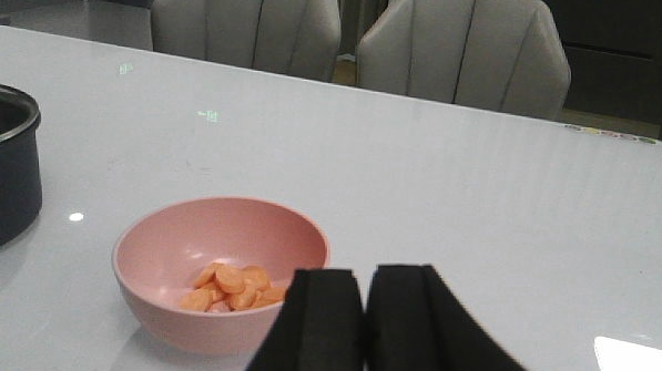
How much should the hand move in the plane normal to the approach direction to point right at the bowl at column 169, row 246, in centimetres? left: 13.3 cm and down: 12.2 cm
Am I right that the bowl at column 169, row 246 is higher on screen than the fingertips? yes
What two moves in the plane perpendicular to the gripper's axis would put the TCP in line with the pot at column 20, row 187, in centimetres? left: 25.4 cm and down: 9.5 cm
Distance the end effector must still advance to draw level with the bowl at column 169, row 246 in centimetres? about 24.1 cm
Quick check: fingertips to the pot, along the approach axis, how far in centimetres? about 28.0 cm
